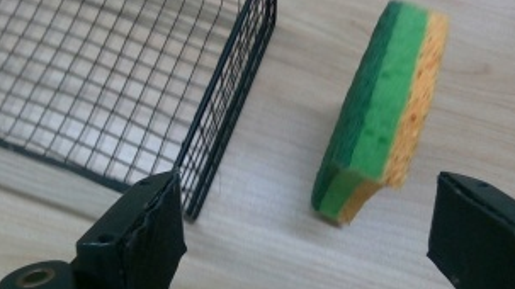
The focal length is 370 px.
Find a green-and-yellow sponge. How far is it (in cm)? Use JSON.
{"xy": [378, 111], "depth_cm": 12.7}
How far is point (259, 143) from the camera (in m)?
0.23
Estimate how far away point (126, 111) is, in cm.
22.8
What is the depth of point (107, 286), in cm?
6.7
